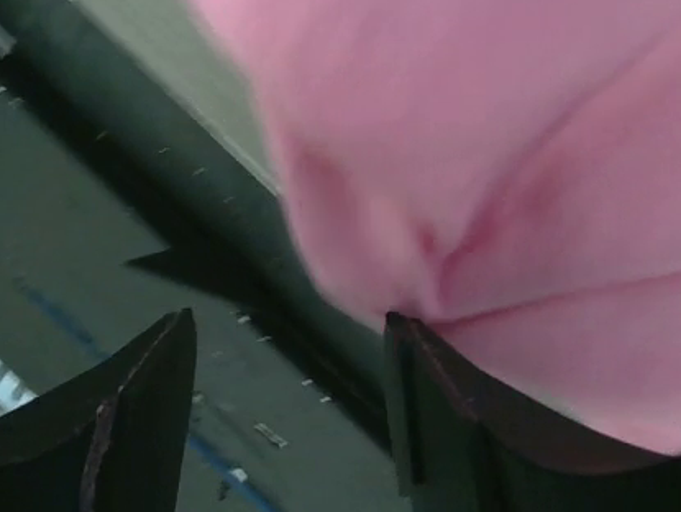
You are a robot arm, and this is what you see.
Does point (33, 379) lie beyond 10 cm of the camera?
Yes.
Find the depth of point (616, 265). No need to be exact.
Approx. 16 cm.
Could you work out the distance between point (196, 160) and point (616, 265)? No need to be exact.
Approx. 12 cm.
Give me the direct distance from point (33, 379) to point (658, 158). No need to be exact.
Approx. 24 cm.
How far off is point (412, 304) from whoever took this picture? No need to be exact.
Approx. 18 cm.
